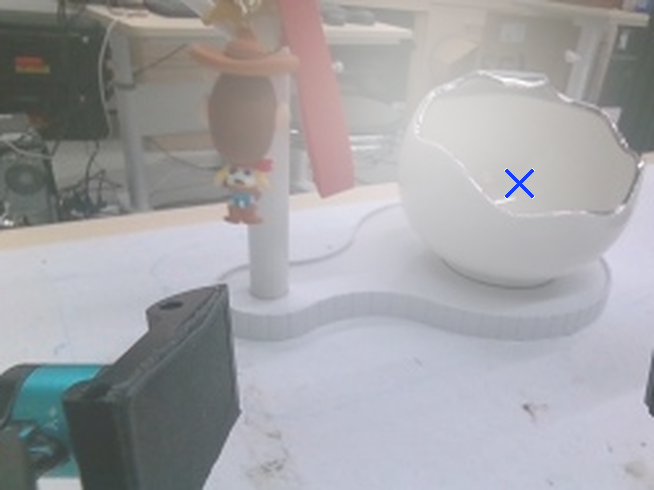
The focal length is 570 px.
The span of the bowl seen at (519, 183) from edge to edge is 0.127 m.
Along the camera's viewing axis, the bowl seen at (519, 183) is 0.379 m out.
